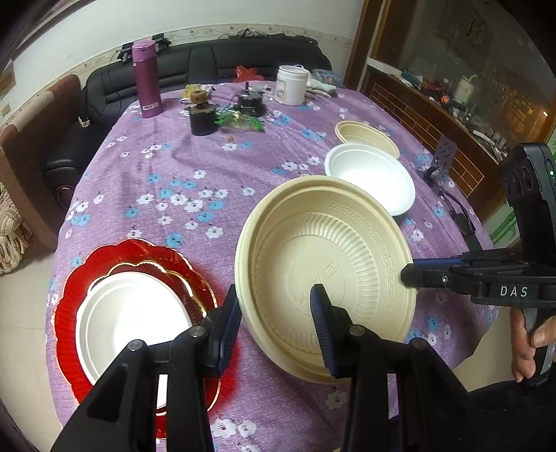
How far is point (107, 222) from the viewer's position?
0.787 ft

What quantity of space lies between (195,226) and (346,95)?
693 mm

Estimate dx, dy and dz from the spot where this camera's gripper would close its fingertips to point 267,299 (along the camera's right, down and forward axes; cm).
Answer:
(-0.6, 0.9, 0.9)

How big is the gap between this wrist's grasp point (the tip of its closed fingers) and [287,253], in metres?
0.038

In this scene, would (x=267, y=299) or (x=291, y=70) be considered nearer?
(x=267, y=299)

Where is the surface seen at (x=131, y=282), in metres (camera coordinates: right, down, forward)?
(-0.141, 0.047, 0.168)

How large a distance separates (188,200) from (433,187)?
1.718ft

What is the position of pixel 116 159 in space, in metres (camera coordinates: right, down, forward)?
(-0.322, -0.150, 0.319)

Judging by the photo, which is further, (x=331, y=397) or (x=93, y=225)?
(x=93, y=225)

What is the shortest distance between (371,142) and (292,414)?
0.518 m

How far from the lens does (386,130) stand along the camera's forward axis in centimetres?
50.7

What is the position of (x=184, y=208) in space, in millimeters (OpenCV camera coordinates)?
(-132, -37, 284)

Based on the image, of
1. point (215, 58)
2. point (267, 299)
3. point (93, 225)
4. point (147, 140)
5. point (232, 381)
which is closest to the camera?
point (267, 299)

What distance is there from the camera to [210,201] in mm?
296

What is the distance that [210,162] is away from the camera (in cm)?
34.1

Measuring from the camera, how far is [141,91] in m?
0.372

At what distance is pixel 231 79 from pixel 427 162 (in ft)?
4.274

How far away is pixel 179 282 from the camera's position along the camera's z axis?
0.196 m

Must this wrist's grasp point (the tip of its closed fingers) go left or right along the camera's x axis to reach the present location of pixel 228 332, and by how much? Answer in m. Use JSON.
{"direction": "left", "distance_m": 0.021}

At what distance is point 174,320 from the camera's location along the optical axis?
0.162 meters

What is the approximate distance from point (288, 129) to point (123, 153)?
0.354m

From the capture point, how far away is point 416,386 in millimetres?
47

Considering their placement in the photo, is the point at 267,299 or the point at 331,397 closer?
the point at 267,299

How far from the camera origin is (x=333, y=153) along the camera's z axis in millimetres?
309

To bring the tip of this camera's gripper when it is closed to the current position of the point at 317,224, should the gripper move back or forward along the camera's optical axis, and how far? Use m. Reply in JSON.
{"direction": "forward", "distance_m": 0.044}

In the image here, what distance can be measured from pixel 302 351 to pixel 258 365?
78mm

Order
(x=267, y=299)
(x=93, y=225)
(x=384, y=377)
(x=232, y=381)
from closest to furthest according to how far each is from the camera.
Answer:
(x=384, y=377) → (x=267, y=299) → (x=232, y=381) → (x=93, y=225)
